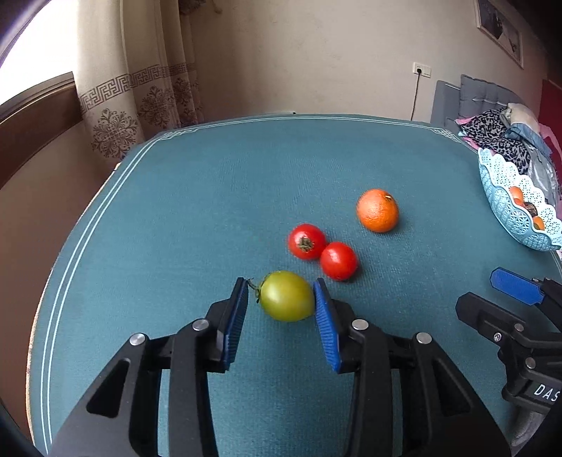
Prompt: Give me the depth of pixel (461, 241). A rough figure will do.
Response: 171 mm

Prompt: Tell me how far into the scene the teal table seen at (210, 196) sits, measured from the camera. A rough figure will do.
Response: 223 mm

Prompt: For this image, is the camera closer to pixel (183, 238) or not, when compared with the green tomato seen at (287, 296)? Reply YES or NO.
Response: NO

